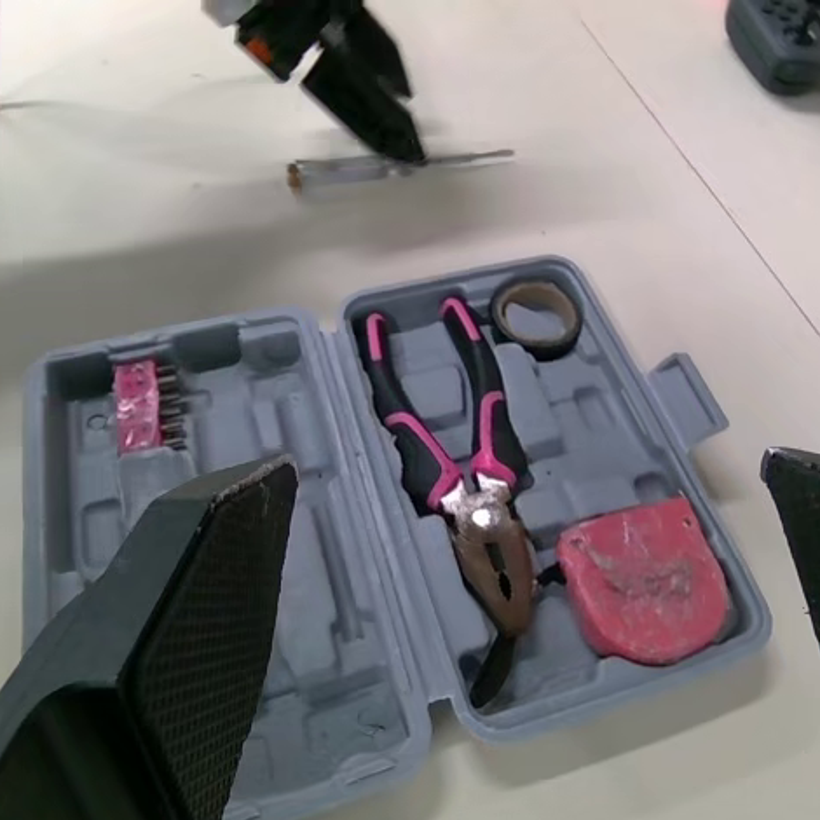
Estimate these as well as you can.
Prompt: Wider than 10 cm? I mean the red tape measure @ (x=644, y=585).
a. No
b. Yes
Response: a. No

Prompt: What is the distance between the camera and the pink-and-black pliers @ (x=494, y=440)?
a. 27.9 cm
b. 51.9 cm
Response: a. 27.9 cm

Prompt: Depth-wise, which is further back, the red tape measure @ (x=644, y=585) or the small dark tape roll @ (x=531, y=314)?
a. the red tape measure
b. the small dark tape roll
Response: b. the small dark tape roll

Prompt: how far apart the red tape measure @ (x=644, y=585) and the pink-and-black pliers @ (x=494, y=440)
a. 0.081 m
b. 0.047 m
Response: a. 0.081 m

